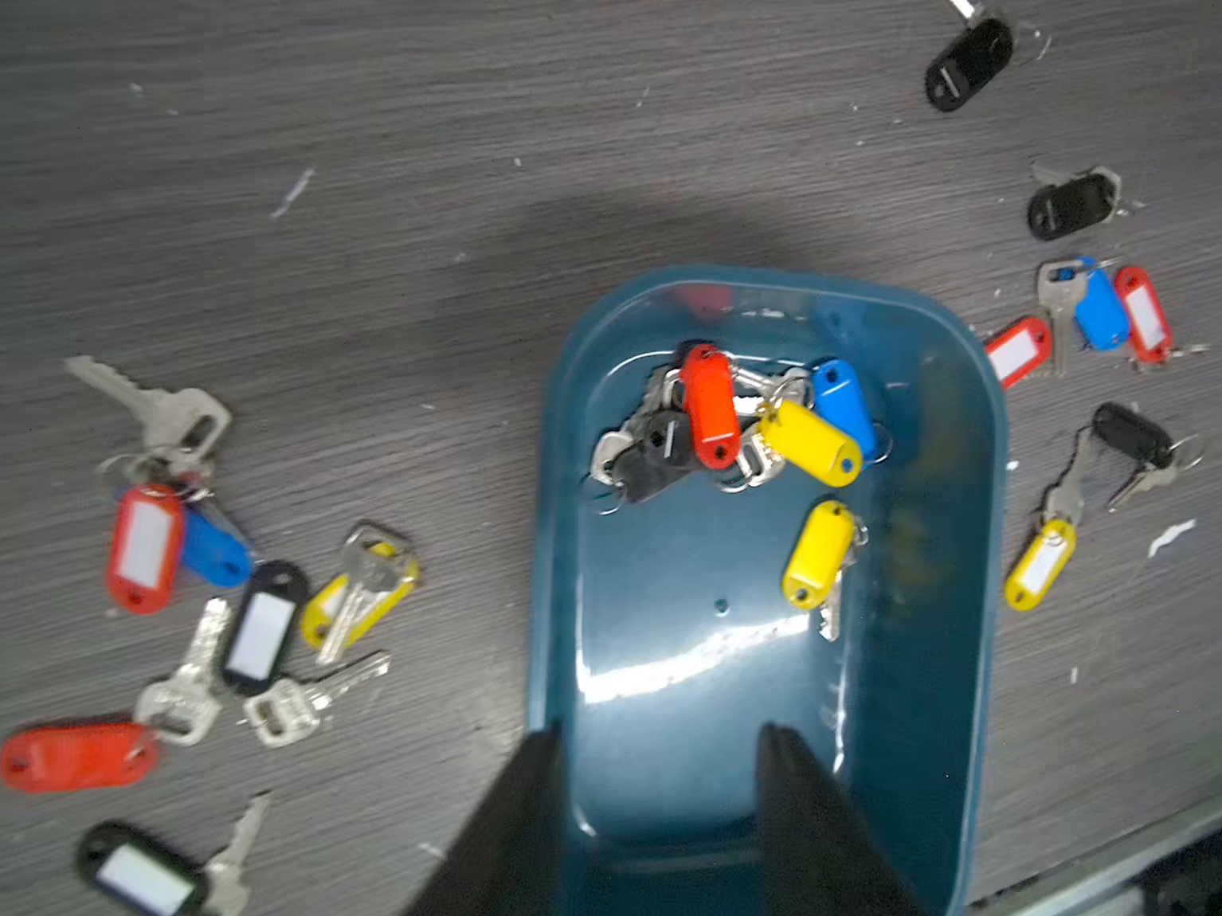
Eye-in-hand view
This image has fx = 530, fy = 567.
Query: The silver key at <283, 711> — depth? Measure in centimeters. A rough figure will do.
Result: 21
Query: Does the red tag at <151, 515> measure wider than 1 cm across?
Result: yes
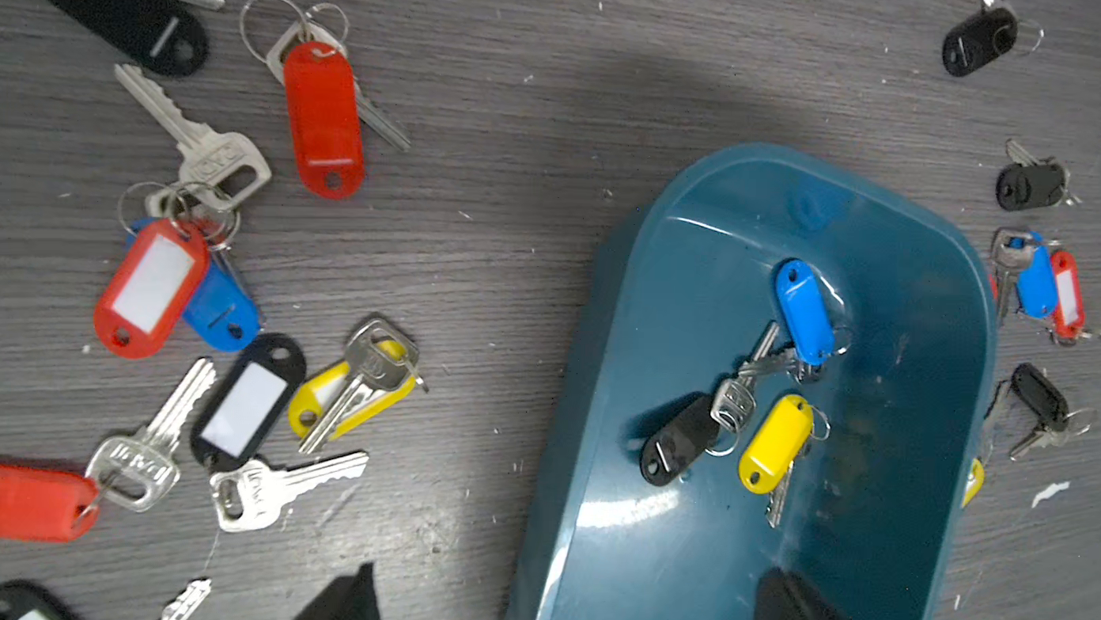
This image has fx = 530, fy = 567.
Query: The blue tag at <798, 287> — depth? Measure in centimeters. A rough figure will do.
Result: 25
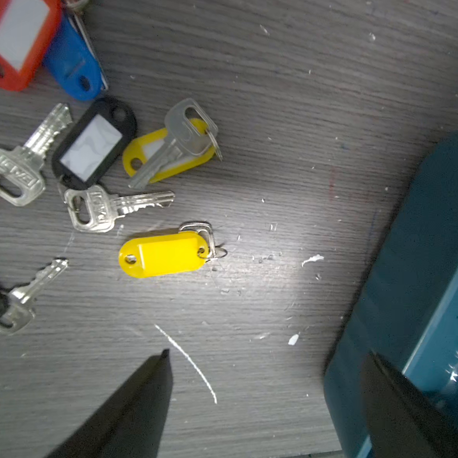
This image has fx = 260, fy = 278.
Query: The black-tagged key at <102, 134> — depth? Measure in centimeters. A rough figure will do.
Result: 13
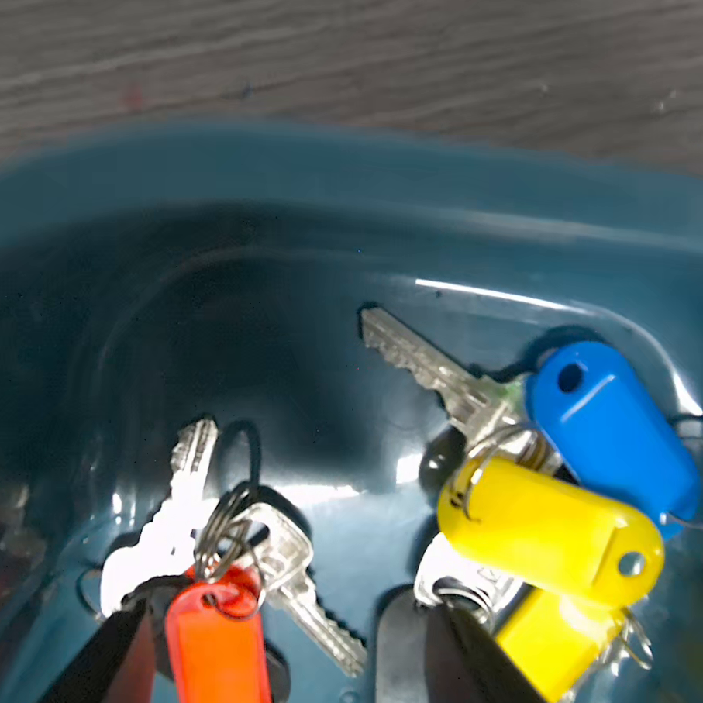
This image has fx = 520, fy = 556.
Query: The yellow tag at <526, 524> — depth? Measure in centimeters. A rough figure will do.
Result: 10
